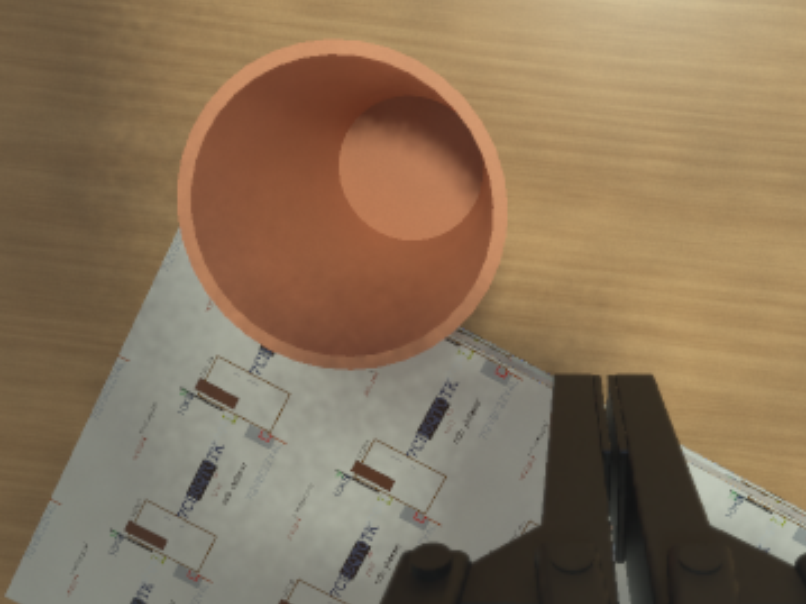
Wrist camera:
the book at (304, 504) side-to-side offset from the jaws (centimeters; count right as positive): -8.3
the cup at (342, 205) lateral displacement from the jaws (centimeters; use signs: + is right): -6.9
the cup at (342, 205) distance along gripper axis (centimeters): 11.9
